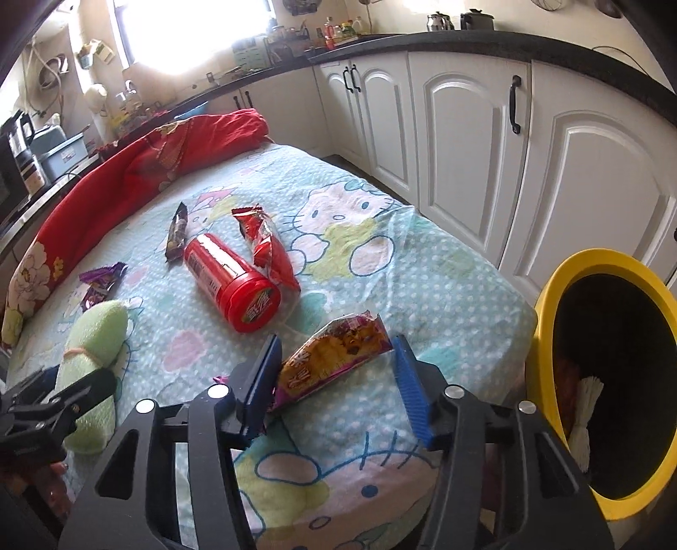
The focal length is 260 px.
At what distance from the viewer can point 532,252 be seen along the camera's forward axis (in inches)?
18.91

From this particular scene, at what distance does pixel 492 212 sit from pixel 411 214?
53.6 centimetres

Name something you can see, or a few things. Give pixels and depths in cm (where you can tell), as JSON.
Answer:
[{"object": "red wrapper", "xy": [265, 249], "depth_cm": 15.0}, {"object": "red canister", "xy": [233, 288], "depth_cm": 13.3}, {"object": "yellow-rimmed bin", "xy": [609, 371]}]

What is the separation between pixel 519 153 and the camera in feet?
1.293

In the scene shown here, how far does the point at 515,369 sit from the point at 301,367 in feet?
0.362

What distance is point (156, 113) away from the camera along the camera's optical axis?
3.076 ft

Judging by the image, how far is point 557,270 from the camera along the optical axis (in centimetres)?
17.0

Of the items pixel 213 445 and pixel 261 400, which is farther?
pixel 261 400

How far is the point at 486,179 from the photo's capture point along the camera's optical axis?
53.2 centimetres

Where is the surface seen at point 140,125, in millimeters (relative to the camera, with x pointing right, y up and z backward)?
(-1033, 807, -893)

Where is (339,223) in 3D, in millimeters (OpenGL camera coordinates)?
(2, 41, -190)

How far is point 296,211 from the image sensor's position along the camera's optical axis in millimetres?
214

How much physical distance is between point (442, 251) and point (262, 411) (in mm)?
130

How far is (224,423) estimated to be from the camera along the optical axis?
0.212 ft

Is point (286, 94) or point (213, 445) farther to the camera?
point (286, 94)

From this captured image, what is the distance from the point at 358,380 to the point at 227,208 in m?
0.215

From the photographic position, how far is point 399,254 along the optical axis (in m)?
0.157

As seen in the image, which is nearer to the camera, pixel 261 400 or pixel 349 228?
pixel 261 400
